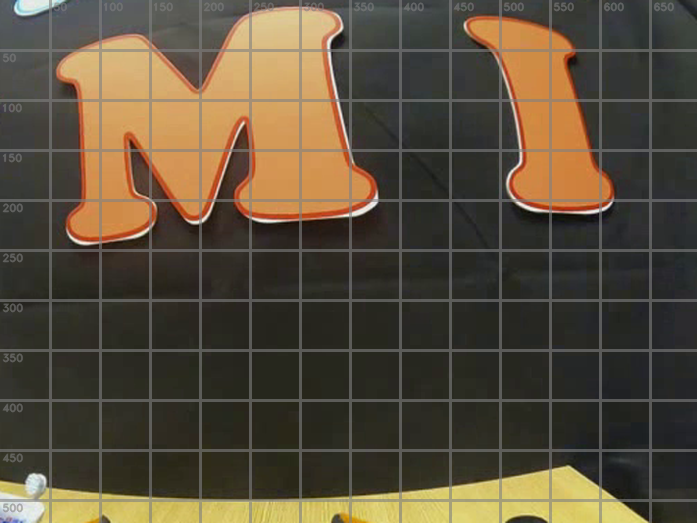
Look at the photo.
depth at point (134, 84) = 475 millimetres
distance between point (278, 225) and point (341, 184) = 87 millimetres
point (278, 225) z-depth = 480 millimetres
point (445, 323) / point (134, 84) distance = 494 millimetres
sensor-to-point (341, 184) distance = 476 millimetres
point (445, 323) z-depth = 488 millimetres
